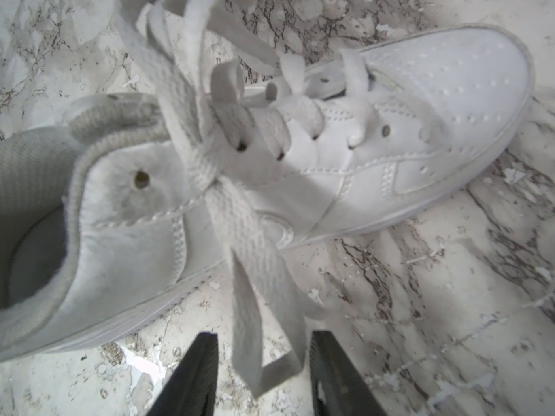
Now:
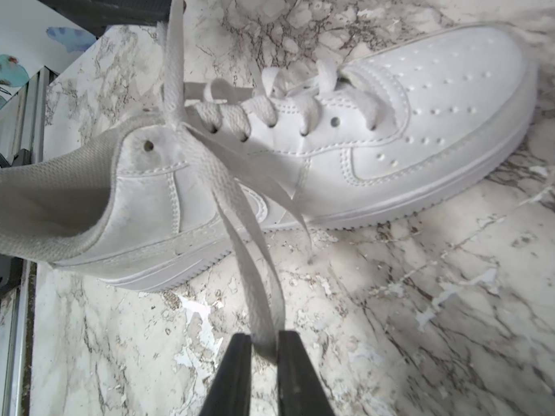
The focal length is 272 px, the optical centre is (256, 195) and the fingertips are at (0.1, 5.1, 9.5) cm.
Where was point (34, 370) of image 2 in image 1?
out of view
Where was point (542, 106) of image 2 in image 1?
[553, 201]
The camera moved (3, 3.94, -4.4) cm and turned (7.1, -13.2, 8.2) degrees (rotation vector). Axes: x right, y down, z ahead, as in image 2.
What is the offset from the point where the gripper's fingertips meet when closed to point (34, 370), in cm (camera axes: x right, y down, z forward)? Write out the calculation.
Match in image 1: out of view, so can't triangulate
Depth by eye ≈ 23.5 cm
Right of the camera ≈ -19.3 cm
Down from the camera ≈ 14.1 cm
Offset = (right, down, depth) - fingertips = (-19.3, 14.1, 23.5) - (0.1, 5.1, 9.5) = (-19.4, 9.0, 14.0) cm
If I closed now, would that point be between the fingertips? no
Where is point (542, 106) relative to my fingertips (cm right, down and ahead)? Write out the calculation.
Match in image 1: (553, 201)
Lens distortion: small
With the camera's turn undone = (553, 201) rotated by (-7.1, 13.2, -8.2) degrees = (740, 179)
Shift in x = 740 - 542 = 198 px
Pixels from centre = 740 - 256 = 484 px
Depth = (focal length · move right - pixels from centre · move ahead) / shift = (272 · 3 - 484 · (-4.4)) / 198 = (816 - (-2129.6)) / 198 = 2945.6 / 198 = 14.9 cm
Right of the camera ≈ 15.7 cm
Down from the camera ≈ -4.6 cm
Offset = (right, down, depth) - fingertips = (15.7, -4.6, 14.9) - (0.1, 5.1, 9.5) = (15.6, -9.7, 5.4) cm
If I closed now, would that point be between the fingertips? no
